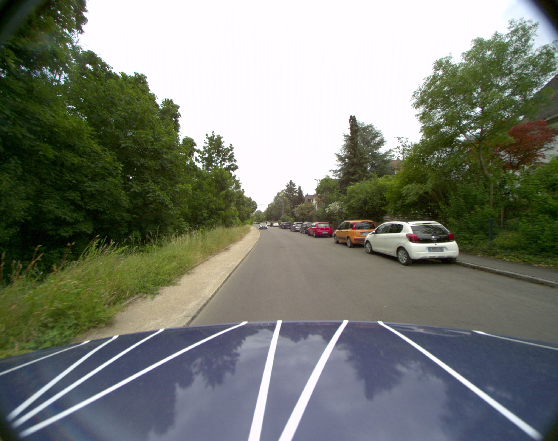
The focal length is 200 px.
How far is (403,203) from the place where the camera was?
11942mm

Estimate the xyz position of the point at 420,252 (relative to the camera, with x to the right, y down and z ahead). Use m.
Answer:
(4.24, 0.89, 5.91)

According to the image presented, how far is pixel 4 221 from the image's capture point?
425 cm

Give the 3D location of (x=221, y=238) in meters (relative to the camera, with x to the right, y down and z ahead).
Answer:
(-3.48, 0.93, 11.61)

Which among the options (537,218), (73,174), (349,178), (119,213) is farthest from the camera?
(349,178)

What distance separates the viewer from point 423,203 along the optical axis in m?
12.3

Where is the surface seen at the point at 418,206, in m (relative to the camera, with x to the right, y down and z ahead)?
(8.49, -1.00, 12.05)

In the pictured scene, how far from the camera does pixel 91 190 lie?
7421 millimetres

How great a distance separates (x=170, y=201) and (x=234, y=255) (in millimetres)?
5114

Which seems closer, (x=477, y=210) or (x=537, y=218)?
(x=537, y=218)

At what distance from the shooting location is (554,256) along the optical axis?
5.51 meters

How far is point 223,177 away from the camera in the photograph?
20.9 meters

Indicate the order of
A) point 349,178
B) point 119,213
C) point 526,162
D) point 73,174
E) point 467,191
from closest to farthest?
point 73,174 → point 467,191 → point 119,213 → point 526,162 → point 349,178

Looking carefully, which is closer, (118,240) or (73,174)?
(73,174)

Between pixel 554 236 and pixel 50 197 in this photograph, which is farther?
pixel 50 197

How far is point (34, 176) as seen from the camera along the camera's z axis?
19.5 feet

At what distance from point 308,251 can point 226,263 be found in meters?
4.67

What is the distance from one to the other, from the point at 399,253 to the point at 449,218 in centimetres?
606

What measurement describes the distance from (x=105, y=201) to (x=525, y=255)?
1455 centimetres

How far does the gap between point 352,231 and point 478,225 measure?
4.90 metres

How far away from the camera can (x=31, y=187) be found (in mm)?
5189

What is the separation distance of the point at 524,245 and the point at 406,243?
362cm

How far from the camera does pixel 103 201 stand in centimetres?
758
